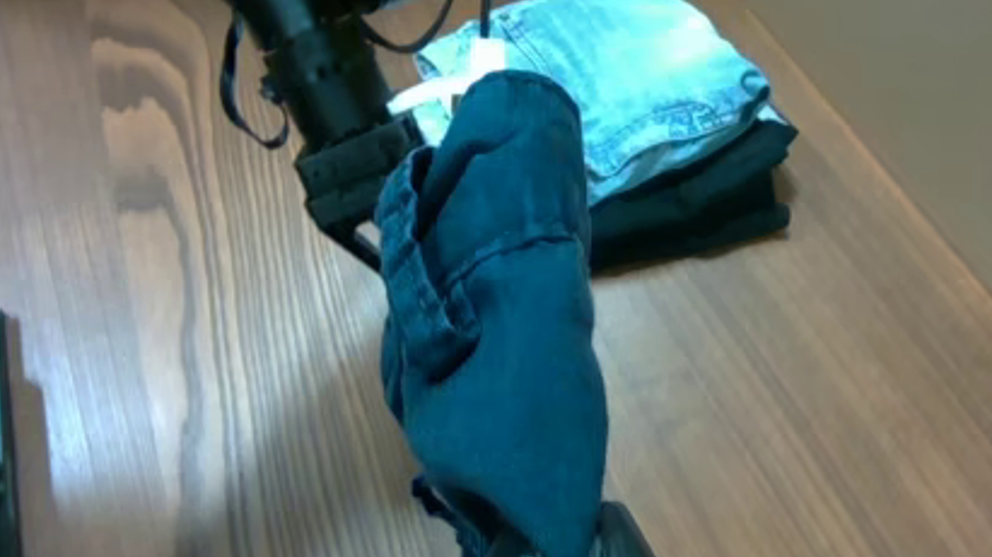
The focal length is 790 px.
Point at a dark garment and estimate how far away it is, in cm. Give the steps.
Pixel: (705, 206)
Edges: (678, 170), (718, 247)
Size in pixels = sqrt((718 - 678)**2 + (247 - 170)**2) = 87 px
Actual size ~ 7.3 cm
Depth = focal length * actual size / size in pixels = 790 * 7.3 / 87 = 66.3 cm
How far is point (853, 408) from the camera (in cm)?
59.2
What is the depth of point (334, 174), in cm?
39.8
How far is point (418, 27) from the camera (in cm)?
78.3
